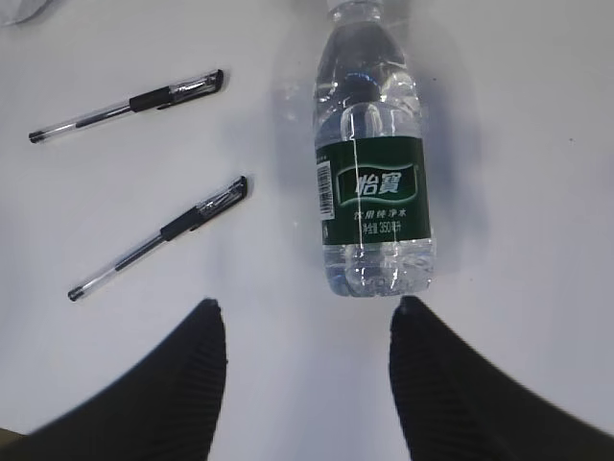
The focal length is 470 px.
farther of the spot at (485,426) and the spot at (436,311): the spot at (436,311)
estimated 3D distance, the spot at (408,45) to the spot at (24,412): 37.0 centimeters
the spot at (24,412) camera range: 34.6 centimeters
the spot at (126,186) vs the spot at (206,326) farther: the spot at (126,186)
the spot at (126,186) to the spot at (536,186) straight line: 26.4 centimeters
